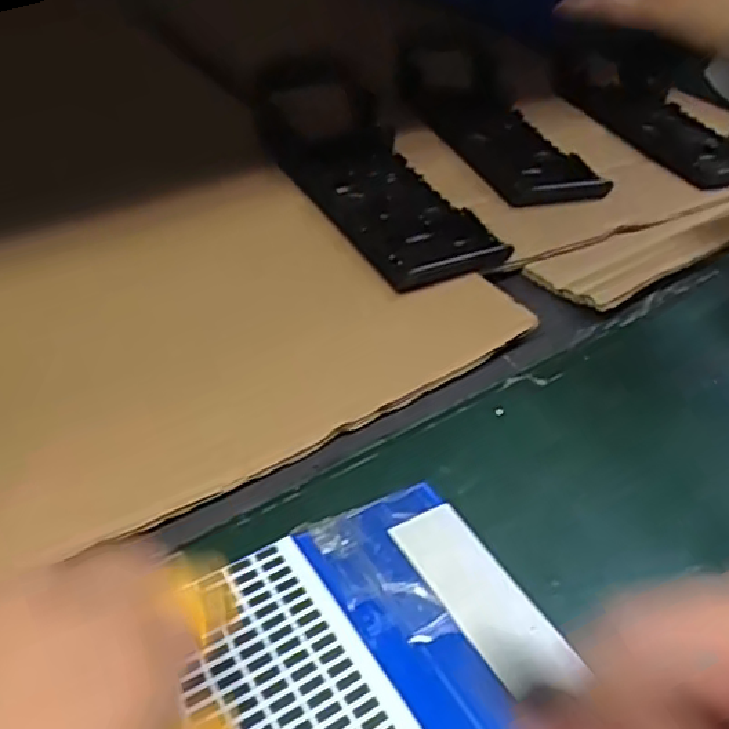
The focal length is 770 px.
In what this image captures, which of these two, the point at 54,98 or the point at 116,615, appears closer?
the point at 116,615

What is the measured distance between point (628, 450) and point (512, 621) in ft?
0.43

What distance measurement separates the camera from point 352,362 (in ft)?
1.28

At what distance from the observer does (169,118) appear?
54.1 cm

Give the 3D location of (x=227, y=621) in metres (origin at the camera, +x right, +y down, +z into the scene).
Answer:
(-0.047, 0.089, 0.266)

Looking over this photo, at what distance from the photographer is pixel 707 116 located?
0.64m

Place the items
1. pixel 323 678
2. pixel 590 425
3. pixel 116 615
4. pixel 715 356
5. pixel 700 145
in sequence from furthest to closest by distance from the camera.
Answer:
pixel 700 145 → pixel 715 356 → pixel 590 425 → pixel 323 678 → pixel 116 615

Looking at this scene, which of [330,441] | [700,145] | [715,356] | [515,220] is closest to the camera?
[330,441]

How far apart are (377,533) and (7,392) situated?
0.18 metres

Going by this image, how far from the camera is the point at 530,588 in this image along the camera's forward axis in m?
0.30

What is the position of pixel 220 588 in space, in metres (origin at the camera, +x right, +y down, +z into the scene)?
(-0.052, 0.080, 0.276)

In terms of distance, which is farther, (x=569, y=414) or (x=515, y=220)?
(x=515, y=220)

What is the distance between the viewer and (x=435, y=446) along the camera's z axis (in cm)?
35.3

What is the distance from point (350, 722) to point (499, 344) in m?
0.21

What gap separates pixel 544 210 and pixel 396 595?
312 mm

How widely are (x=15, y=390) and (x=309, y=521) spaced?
0.517 ft

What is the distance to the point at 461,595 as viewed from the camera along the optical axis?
0.29 metres

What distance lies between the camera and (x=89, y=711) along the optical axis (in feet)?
0.47

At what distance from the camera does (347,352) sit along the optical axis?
1.297 feet

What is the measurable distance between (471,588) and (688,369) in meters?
0.21

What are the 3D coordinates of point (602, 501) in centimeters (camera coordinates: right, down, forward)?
(10.8, 6.2, 35.0)

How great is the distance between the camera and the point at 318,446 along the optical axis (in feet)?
1.13

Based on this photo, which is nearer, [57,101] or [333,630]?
[333,630]
